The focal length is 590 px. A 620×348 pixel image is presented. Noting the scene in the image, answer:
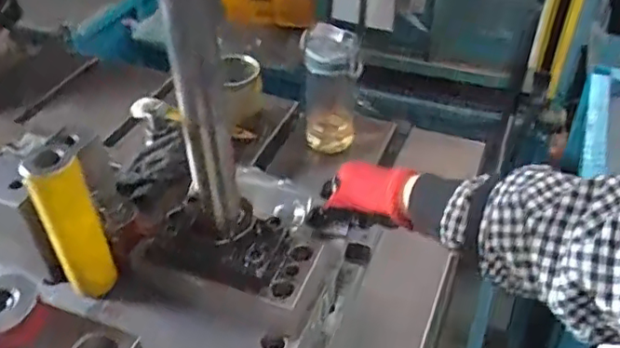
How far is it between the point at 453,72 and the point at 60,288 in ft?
4.482

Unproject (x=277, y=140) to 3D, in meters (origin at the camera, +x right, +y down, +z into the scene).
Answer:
(-0.047, -0.049, 0.875)

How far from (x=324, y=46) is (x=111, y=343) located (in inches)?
19.43

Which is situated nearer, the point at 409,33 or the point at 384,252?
the point at 384,252

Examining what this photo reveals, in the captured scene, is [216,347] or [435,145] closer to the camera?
[216,347]

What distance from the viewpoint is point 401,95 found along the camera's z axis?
1.793m

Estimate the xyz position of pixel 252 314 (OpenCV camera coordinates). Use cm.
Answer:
(-4.6, 11.3, 48.1)

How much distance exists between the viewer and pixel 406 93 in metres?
1.789

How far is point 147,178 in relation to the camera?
77.7 cm

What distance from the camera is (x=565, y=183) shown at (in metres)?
0.440

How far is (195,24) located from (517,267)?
278 millimetres

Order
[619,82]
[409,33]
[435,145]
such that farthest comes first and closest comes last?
1. [409,33]
2. [619,82]
3. [435,145]

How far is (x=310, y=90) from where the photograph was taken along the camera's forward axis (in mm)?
815

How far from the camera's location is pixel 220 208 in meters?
0.446

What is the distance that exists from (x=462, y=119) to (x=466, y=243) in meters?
1.404

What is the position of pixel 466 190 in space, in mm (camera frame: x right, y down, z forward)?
(128, 13, 484)

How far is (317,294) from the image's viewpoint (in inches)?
19.88

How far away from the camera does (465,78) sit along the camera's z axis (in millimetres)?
1720

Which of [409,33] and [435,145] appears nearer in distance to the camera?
[435,145]

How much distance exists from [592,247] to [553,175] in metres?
0.097

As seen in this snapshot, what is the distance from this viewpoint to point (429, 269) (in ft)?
2.331

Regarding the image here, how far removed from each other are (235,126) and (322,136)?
0.131 metres

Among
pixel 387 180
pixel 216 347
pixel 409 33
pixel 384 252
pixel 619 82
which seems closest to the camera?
pixel 216 347
